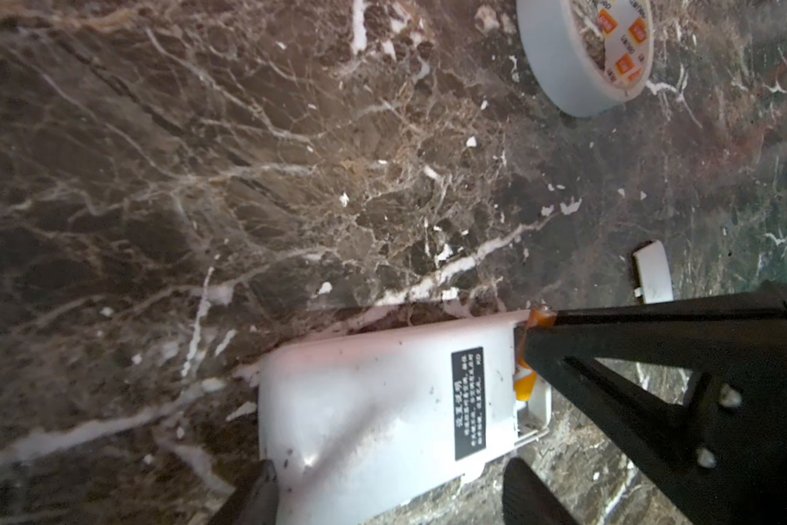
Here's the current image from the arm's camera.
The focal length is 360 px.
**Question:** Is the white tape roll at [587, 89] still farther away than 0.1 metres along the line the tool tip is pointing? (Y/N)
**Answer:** Y

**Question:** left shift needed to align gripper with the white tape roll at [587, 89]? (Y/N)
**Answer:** N

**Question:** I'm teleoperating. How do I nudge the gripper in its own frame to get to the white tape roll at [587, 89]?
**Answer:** right by 0.105 metres, then up by 0.082 metres, then forward by 0.143 metres

